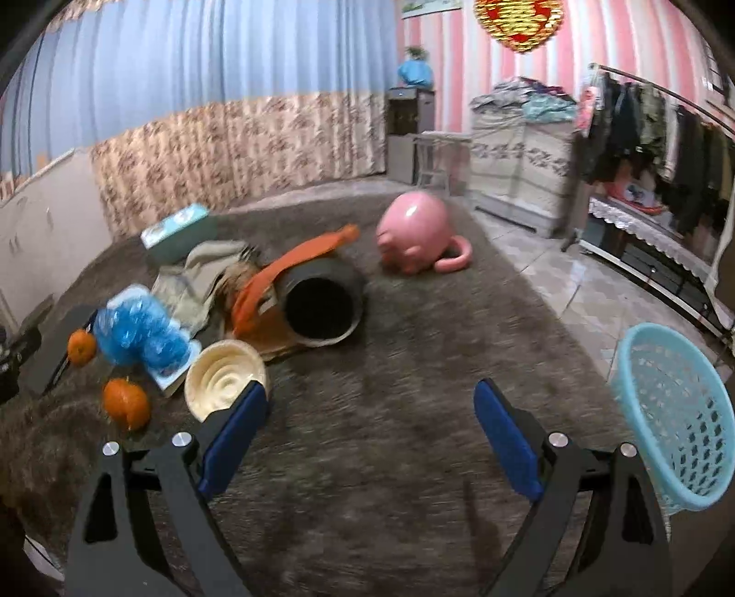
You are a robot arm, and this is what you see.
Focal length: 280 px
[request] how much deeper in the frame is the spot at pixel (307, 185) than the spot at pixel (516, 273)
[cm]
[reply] About 228.1 centimeters.
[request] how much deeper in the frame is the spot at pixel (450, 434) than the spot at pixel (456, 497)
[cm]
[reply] About 3.2 centimeters.
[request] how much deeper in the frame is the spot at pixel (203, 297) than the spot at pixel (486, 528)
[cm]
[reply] About 15.7 centimeters.
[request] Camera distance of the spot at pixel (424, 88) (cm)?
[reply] About 214.4 centimeters.
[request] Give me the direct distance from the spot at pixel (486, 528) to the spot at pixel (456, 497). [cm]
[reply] About 2.7 centimeters.
